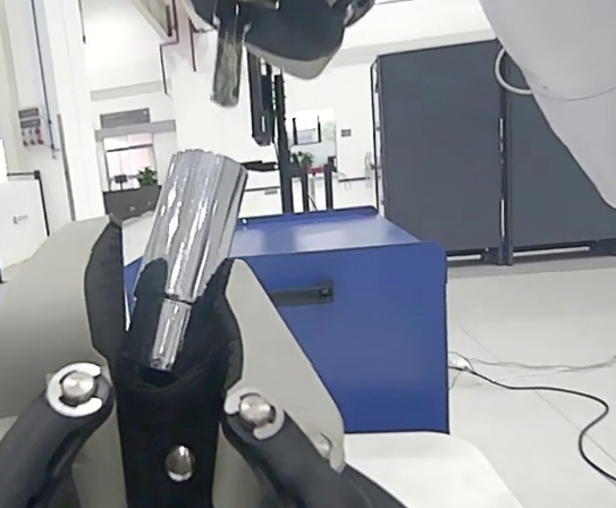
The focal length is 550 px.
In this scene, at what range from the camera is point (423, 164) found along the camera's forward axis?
4.33 m

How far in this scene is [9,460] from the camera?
0.07 meters

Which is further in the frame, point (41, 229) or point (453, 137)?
point (41, 229)

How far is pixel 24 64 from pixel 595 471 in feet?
18.81

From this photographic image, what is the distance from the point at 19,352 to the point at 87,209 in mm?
6996

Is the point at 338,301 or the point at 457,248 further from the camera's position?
the point at 457,248

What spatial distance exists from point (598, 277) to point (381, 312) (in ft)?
11.71

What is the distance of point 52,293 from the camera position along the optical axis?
0.10 metres

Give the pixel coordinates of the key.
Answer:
[225,66]

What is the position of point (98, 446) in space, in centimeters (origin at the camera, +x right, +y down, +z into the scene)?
(-3.5, 3.3, 8.7)

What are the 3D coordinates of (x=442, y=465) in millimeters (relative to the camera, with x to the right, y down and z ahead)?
(138, 219, 597)

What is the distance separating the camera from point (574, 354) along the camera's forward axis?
2.59 m

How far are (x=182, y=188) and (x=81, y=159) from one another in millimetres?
6675

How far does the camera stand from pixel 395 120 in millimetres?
4296

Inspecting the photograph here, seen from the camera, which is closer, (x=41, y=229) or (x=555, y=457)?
(x=555, y=457)

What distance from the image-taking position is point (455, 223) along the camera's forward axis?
438.8 cm

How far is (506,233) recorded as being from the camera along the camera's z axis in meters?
4.39

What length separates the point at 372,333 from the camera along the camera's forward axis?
70.3 centimetres
